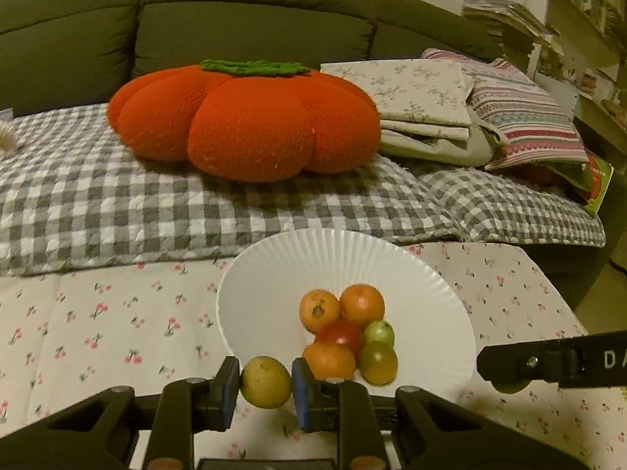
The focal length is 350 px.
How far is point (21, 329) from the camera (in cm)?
25.9
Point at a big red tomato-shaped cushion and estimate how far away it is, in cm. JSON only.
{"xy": [244, 112], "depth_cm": 31.0}
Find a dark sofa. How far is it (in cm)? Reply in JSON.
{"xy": [39, 33], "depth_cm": 53.8}
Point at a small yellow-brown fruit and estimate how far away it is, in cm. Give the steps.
Position in the image: (266, 383)
Endpoints: (266, 356), (266, 409)
Size in the image = 409 − 356 = 53 px
Actual size ≈ 2.4 cm
Depth = focal length × actual size / size in the image = 350 × 2.4 / 53 = 15.8 cm
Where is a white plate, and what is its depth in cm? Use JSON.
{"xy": [270, 269], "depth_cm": 30.7}
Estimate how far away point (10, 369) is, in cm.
22.7
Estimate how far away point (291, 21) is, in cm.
65.6
